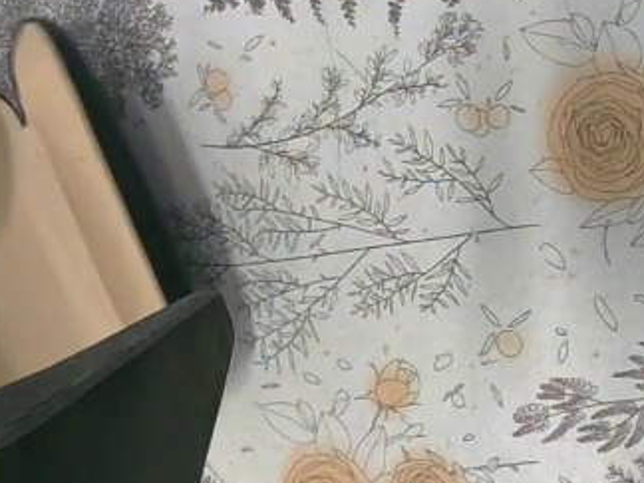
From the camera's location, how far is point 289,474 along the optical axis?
33.8 cm

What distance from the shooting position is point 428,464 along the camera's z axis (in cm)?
30.6

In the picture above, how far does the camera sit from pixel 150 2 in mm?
353

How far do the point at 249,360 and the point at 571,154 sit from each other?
0.491ft

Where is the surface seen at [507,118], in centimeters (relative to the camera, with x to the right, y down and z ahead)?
(6.2, -4.1, 27.8)

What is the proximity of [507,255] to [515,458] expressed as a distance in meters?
0.07

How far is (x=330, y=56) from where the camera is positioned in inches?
12.27

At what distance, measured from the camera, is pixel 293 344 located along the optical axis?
0.33 metres

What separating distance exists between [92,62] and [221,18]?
0.07 meters

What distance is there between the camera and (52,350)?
0.36 meters

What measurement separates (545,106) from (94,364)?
0.19m

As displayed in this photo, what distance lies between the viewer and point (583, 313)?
271 mm

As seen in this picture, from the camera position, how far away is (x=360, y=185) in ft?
1.02

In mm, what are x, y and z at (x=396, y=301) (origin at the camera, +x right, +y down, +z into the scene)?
(27, 21, 307)

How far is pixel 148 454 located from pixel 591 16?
20.2cm

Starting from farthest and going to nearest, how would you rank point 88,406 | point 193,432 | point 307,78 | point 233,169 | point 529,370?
point 233,169 → point 307,78 → point 529,370 → point 193,432 → point 88,406

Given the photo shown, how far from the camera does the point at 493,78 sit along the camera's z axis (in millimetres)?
280

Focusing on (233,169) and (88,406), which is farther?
(233,169)

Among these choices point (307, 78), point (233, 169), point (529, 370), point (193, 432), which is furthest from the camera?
point (233, 169)

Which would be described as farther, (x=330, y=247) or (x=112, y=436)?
(x=330, y=247)

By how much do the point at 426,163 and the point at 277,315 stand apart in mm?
84

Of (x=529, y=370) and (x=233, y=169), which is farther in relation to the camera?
(x=233, y=169)

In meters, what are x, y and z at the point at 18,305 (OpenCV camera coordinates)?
(-0.116, 0.024, 0.362)
